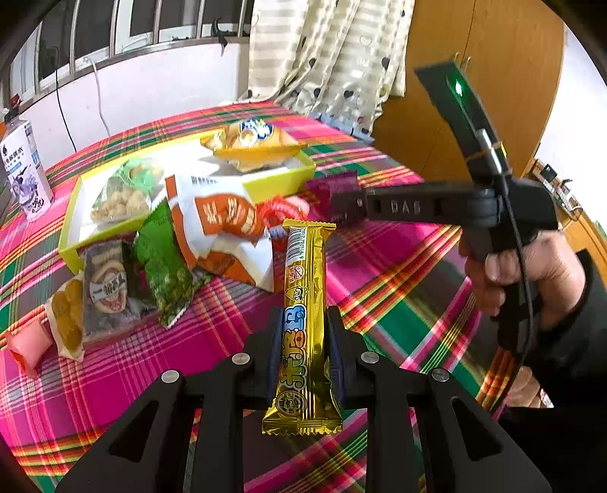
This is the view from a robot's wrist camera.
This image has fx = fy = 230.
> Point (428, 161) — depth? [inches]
around 34.2 inches
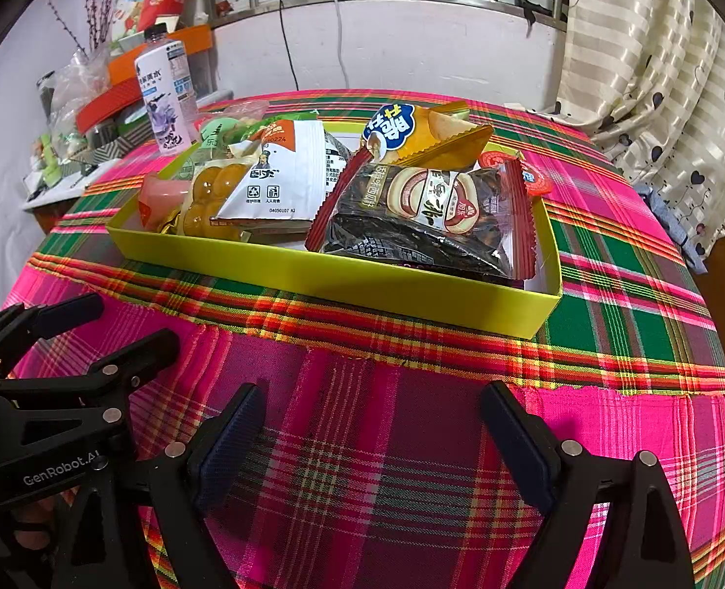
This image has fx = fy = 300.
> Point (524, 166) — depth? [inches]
around 6.1 inches
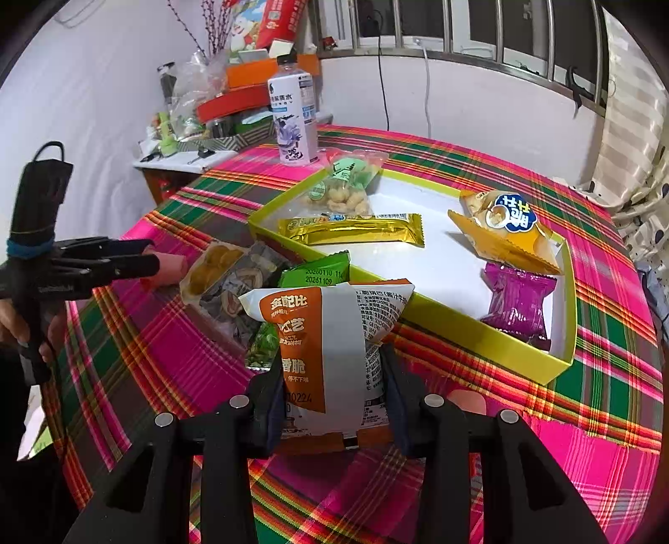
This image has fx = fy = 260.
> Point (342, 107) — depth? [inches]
around 28.6 inches
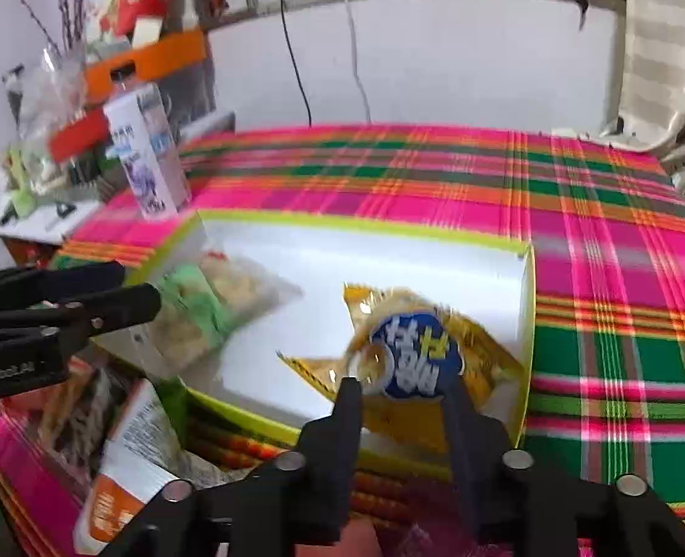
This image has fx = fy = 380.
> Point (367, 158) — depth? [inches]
around 17.0 inches
